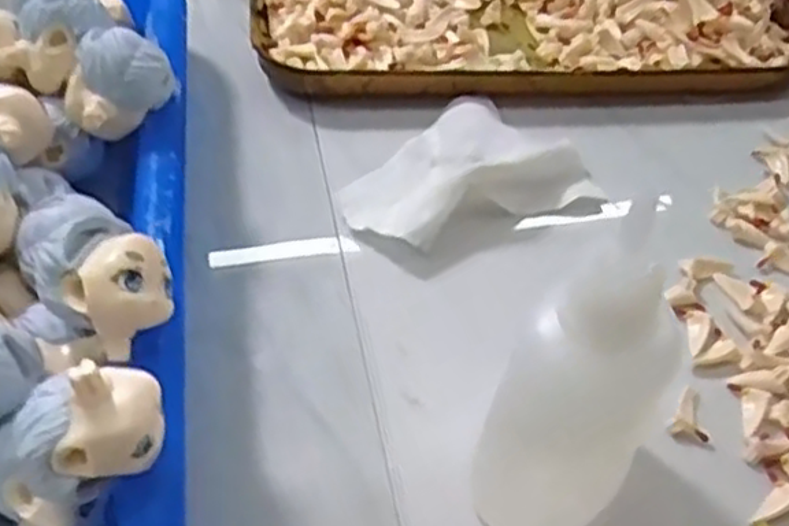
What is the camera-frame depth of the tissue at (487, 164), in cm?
26.3
